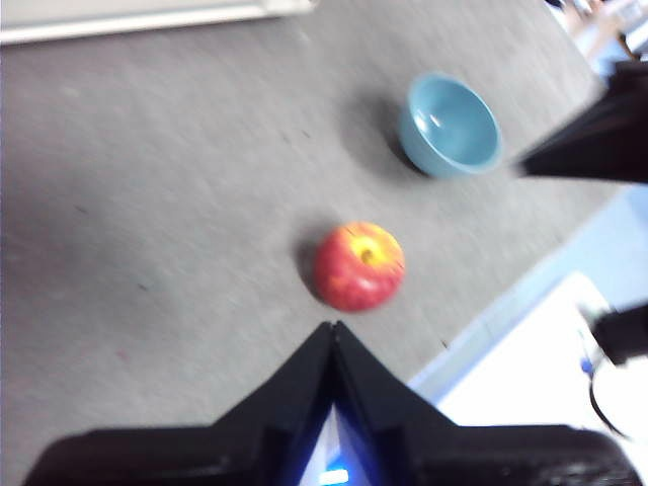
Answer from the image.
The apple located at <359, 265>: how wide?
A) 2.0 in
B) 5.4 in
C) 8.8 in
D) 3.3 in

D

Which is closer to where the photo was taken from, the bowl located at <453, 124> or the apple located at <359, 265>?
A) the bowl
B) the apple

B

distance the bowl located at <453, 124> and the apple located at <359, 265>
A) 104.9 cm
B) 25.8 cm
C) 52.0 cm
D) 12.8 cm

B

